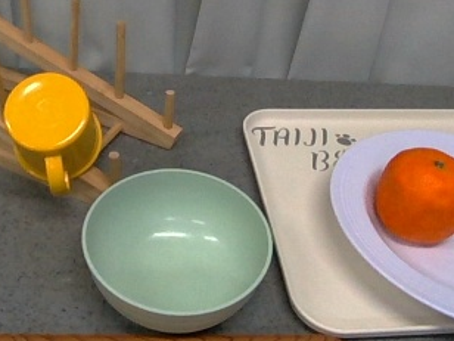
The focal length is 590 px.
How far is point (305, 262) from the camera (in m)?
0.478
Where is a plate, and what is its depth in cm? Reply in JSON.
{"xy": [442, 275], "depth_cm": 47.2}
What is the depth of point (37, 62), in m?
0.623
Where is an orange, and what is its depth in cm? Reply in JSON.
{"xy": [426, 188], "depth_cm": 46.0}
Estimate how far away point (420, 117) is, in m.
0.671
